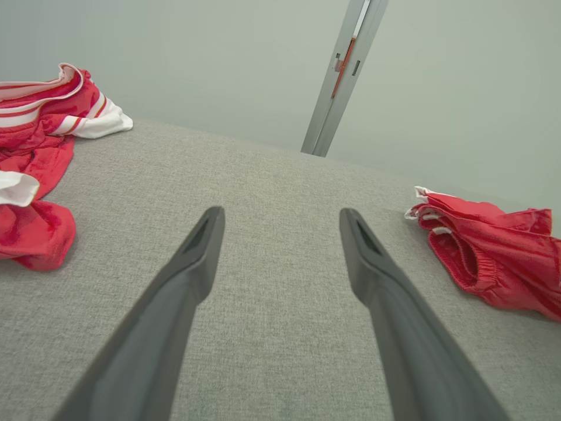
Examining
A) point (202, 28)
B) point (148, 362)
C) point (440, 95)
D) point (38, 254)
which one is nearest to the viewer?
point (148, 362)

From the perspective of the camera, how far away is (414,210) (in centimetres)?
33.8

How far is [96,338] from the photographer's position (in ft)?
0.54

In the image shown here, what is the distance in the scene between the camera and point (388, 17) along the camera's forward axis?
2.026ft

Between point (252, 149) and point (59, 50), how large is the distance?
0.57 meters

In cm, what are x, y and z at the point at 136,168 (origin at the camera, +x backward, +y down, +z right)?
(-30.0, -4.6, -15.4)

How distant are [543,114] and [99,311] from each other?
1.08 metres

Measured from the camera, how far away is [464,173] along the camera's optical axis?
2.844 feet

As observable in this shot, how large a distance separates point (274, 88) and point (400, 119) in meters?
0.34

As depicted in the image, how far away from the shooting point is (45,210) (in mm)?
215

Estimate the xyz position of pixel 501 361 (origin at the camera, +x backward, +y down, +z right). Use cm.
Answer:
(-23.1, 12.2, 17.8)

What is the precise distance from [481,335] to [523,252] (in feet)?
0.27

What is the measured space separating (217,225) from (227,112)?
0.68 metres

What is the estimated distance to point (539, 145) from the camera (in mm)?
828

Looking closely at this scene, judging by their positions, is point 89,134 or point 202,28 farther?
point 202,28

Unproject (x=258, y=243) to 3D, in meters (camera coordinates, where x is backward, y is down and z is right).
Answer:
(-0.256, 0.029, -0.020)

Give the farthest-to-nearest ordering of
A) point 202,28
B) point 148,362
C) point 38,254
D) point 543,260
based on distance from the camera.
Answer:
point 202,28 > point 543,260 > point 38,254 > point 148,362

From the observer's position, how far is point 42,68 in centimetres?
62.2

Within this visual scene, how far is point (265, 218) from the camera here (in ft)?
0.93

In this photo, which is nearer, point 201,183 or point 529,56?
point 201,183

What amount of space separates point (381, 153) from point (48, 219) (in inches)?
30.67

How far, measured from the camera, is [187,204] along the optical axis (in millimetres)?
273
